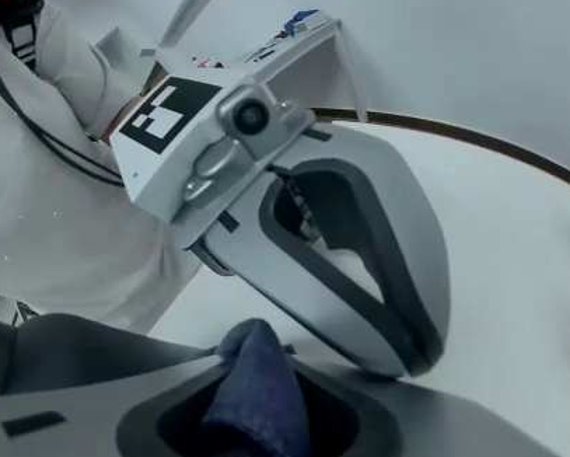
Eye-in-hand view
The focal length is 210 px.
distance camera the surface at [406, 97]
The depth is 119.6 centimeters.
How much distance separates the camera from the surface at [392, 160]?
It's about 10.9 centimeters away.
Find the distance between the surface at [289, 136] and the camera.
The depth is 12.3 centimeters.
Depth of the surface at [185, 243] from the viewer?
Roughly 11.3 centimeters from the viewpoint.
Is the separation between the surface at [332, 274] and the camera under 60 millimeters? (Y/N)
N
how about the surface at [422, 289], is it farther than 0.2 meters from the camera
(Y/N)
N
